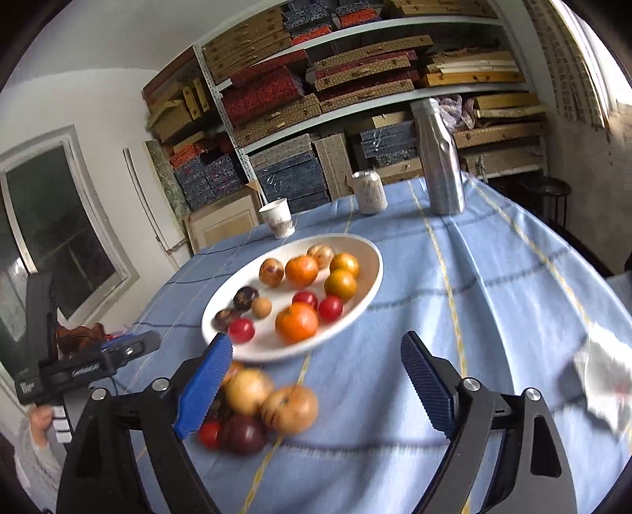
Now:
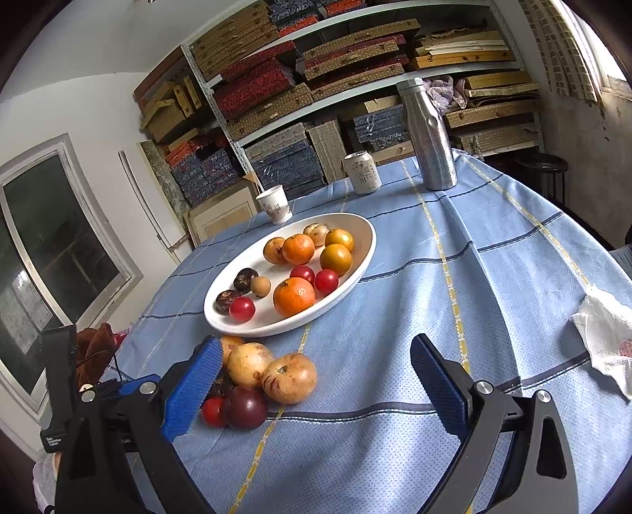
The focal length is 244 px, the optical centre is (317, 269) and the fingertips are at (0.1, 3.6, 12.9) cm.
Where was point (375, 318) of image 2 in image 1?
[378, 352]
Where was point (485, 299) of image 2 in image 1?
[490, 338]
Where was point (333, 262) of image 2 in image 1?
[338, 289]
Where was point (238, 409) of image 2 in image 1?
[236, 435]
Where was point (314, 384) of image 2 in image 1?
[314, 418]
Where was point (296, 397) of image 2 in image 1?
[295, 430]
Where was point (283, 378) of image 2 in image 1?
[283, 413]
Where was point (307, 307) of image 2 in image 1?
[309, 335]
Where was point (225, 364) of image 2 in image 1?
[223, 388]
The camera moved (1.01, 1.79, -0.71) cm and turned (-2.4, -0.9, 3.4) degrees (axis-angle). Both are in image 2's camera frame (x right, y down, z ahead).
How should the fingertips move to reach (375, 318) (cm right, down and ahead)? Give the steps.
Match in image 1: (378, 352)
Lens distortion: too large to triangulate
Estimated depth ≈ 22.6 cm
Right of the camera ≈ 5.5 cm
Down from the camera ≈ 4.7 cm
From the fingertips = (right, down, depth) - fingertips = (5.5, 4.7, 22.6) - (0.1, 3.6, 12.9) = (5.4, 1.1, 9.7) cm
Would closing now pinch that exact spot? no
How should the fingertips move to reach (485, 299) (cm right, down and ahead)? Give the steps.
Match in image 1: (490, 338)
Lens distortion: too large to triangulate
Estimated depth ≈ 17.3 cm
Right of the camera ≈ 14.4 cm
Down from the camera ≈ 2.6 cm
From the fingertips = (right, down, depth) - fingertips = (14.4, 2.6, 17.3) - (0.1, 3.6, 12.9) = (14.3, -1.0, 4.4) cm
Would closing now pinch that exact spot? no
